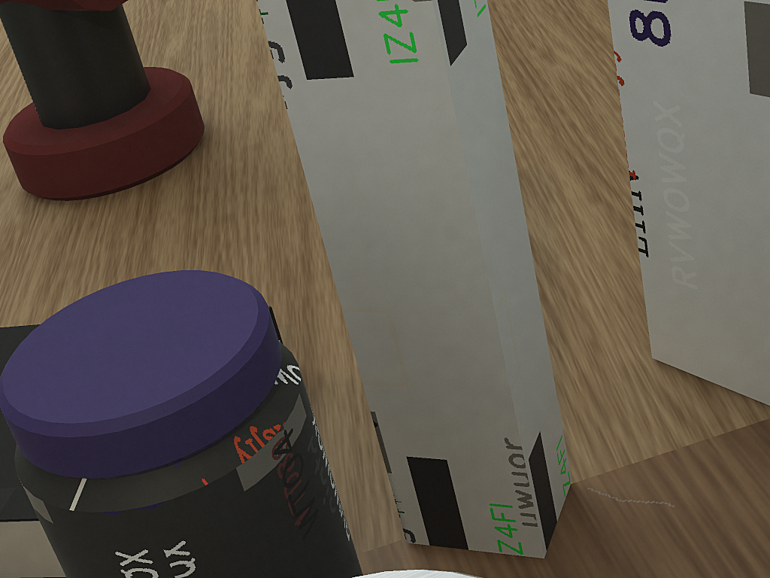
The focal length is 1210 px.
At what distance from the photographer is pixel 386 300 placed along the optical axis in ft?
1.096

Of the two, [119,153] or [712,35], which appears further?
[119,153]

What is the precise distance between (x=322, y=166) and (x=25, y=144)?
406 millimetres

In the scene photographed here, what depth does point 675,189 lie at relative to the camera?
0.390 m

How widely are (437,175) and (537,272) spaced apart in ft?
0.702

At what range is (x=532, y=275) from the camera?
353 mm

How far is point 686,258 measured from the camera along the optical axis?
0.402m

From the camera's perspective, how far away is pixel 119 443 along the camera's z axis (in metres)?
0.247

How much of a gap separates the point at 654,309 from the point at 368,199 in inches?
5.97

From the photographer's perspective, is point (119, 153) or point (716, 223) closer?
point (716, 223)

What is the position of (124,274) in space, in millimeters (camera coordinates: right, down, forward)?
(-127, -7, 592)

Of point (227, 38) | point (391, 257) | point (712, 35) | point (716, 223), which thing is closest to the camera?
point (391, 257)

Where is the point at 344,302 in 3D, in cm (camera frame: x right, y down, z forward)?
(-1.1, 0.4, 34.0)

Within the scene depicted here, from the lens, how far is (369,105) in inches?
11.85

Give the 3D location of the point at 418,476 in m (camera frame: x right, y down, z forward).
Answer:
(0.010, 0.057, 0.368)

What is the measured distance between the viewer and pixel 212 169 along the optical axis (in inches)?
26.70

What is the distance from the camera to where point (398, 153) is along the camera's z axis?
0.306 metres

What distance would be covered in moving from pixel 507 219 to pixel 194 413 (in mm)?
118

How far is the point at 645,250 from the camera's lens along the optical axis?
41.6 cm

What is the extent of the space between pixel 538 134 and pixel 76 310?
380 mm

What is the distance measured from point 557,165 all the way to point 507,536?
0.265m

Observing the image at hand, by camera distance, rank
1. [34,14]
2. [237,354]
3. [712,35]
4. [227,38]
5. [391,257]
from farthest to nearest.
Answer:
[227,38]
[34,14]
[712,35]
[391,257]
[237,354]

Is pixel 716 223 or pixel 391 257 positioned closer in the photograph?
pixel 391 257
